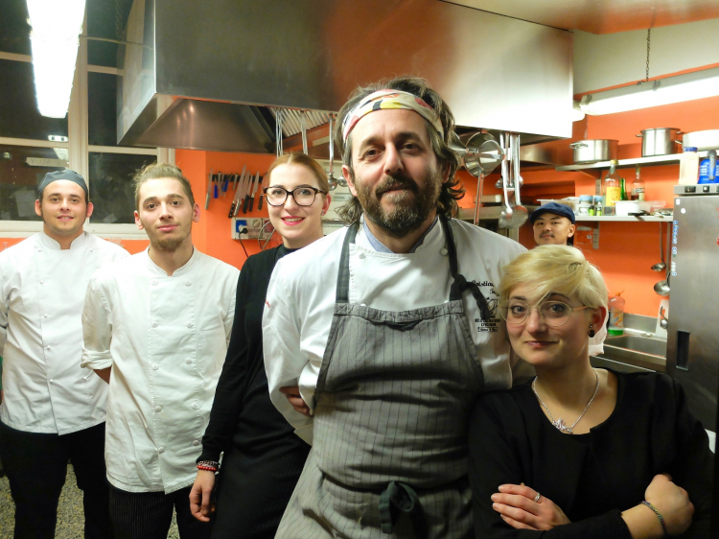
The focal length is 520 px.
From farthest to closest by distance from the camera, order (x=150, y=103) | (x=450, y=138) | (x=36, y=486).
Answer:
1. (x=36, y=486)
2. (x=150, y=103)
3. (x=450, y=138)

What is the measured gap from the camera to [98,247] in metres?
2.36

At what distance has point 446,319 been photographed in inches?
41.7

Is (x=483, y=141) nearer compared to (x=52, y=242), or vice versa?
(x=483, y=141)

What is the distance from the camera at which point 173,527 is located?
280cm

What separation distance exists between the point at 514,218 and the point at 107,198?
12.5ft

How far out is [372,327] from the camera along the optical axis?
1.07 metres

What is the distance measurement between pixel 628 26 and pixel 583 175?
9.11 feet

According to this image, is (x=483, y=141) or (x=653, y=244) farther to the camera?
(x=653, y=244)

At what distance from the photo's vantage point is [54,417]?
211 cm

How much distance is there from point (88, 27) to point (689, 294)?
505cm

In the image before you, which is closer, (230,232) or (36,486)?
(36,486)

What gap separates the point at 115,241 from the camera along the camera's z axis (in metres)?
4.32

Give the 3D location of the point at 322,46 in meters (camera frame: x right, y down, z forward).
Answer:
(-0.13, -0.76, 1.78)

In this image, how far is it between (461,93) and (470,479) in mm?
1518

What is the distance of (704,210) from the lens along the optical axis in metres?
2.88

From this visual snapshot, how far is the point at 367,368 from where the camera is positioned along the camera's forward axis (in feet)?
3.43

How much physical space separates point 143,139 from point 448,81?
139cm

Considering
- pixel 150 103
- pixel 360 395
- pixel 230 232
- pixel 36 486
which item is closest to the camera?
pixel 360 395

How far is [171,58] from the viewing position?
1504 millimetres

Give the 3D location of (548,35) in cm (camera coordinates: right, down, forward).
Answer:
(79, -98, 217)

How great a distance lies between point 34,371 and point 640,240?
14.0 feet

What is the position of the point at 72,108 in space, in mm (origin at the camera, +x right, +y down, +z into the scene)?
(-2395, -1339, 4328)
